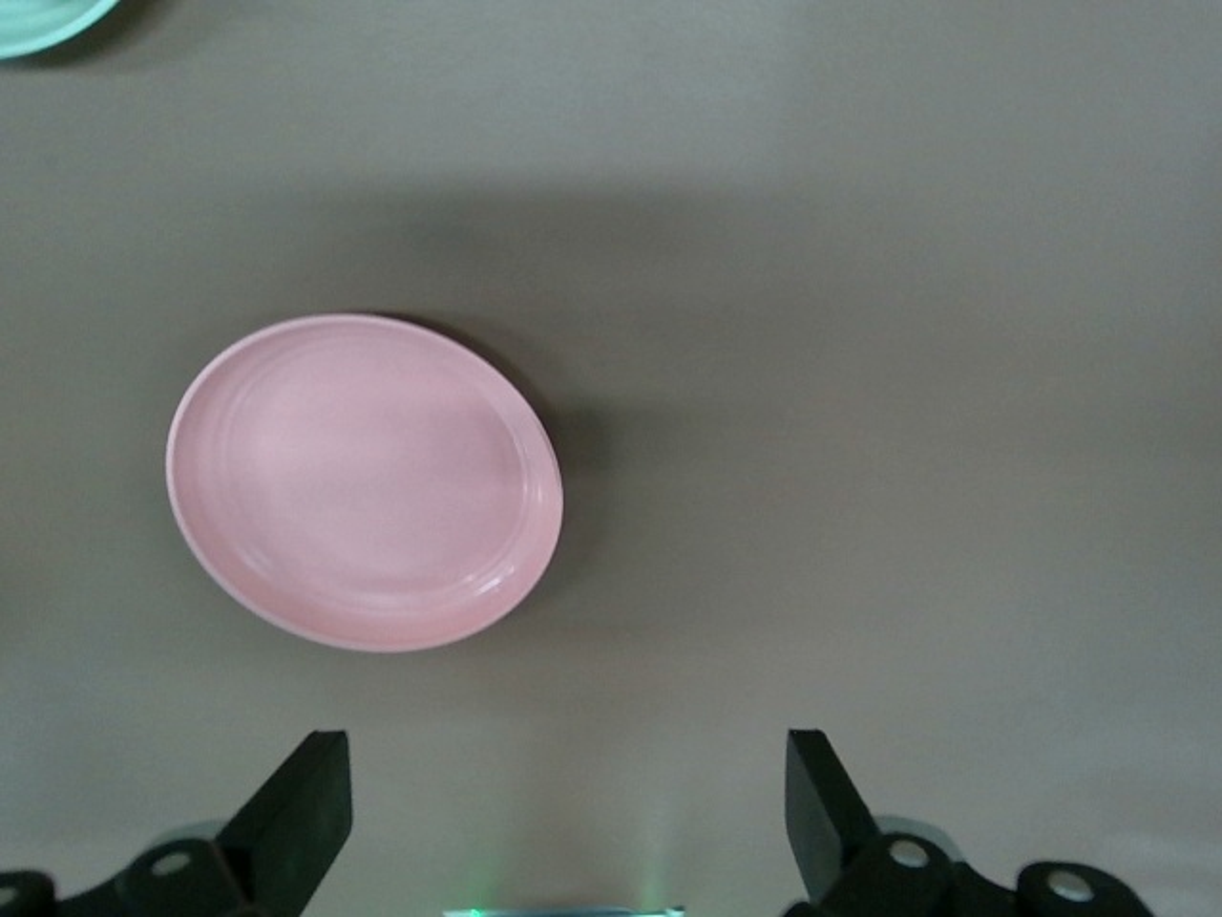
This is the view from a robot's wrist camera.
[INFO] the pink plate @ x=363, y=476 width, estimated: 7.7 inches.
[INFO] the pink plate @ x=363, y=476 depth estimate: 15.7 inches.
